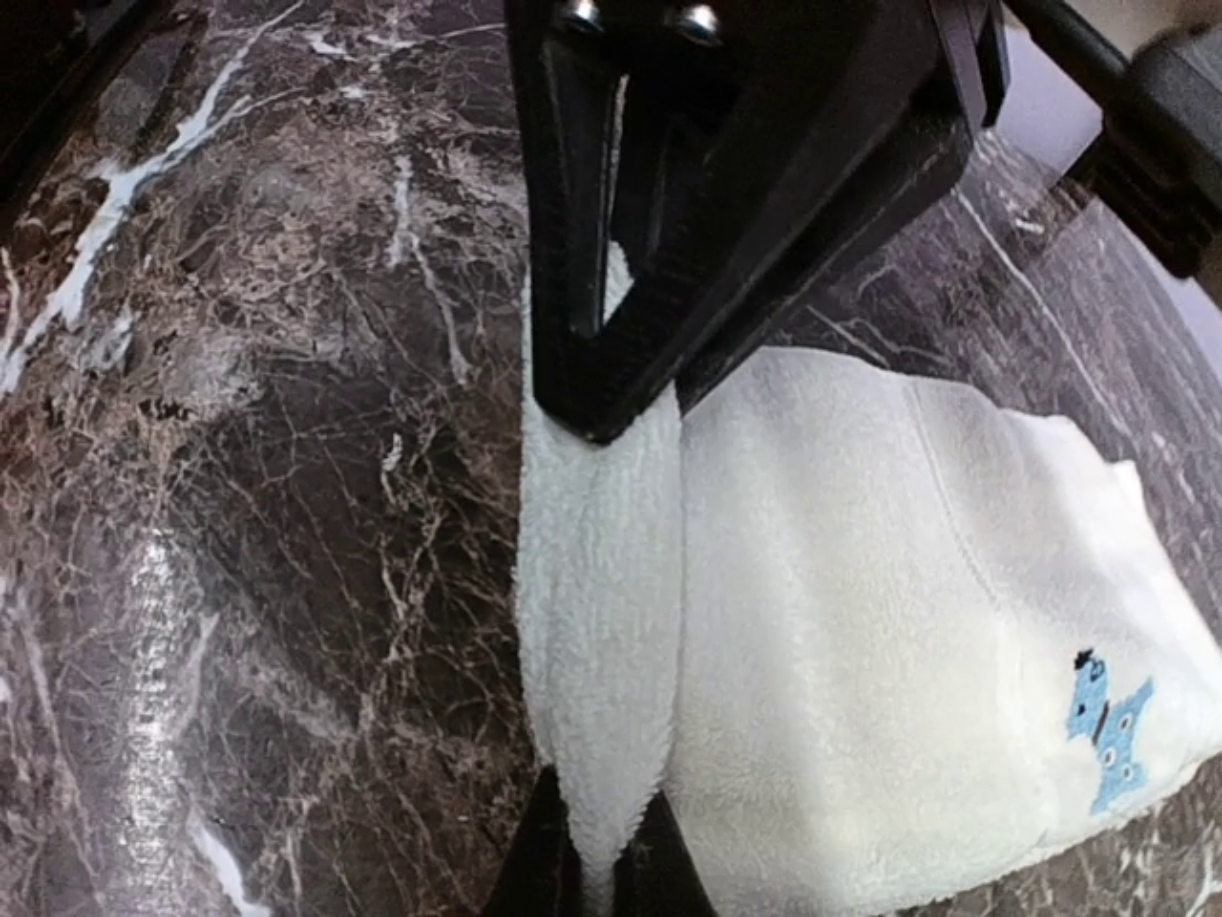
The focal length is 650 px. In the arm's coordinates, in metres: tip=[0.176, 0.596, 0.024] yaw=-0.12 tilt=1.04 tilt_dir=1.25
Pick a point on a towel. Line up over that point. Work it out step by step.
Towel: pixel (860, 610)
Spot straight below the gripper: (595, 792)
Error right in the picture ~ 0.062 m
Error up in the picture ~ 0.037 m
Picture right, in the arm's axes = (cos(yaw), sin(yaw)) = (cos(-0.12), sin(-0.12)) = (0.993, -0.120)
Picture up, in the arm's axes = (-sin(yaw), cos(yaw)) = (0.120, 0.993)
Move = error right * picture right + error up * picture up = 0.062 * (0.993, -0.120) + 0.037 * (0.120, 0.993) = (0.066, 0.029) m
Goal = tip + move = (0.176, 0.596) + (0.066, 0.029) = (0.242, 0.625) m
Length of the move = sqrt(0.066**2 + 0.029**2) = 0.072 m
Lined up before the move (within 0.02 m)? 0.072 >= 0.02, so no
